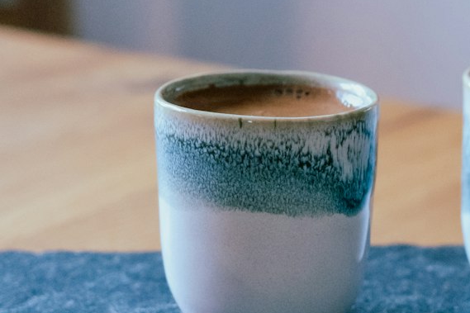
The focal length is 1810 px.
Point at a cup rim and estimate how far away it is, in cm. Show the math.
Location: (264, 78)
Opposite edges: (155, 92), (378, 97)
Apparent size = √((378 − 155)² + (97 − 92)²) = 223 px
Physical size ≈ 7.6 cm
Depth = focal length × physical size / apparent size = 1810 × 7.6 / 223 = 61.7 cm
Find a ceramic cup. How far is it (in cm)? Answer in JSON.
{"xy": [264, 210], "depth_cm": 56.5}
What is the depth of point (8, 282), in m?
0.635
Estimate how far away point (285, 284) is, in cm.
57.3
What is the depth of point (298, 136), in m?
0.564
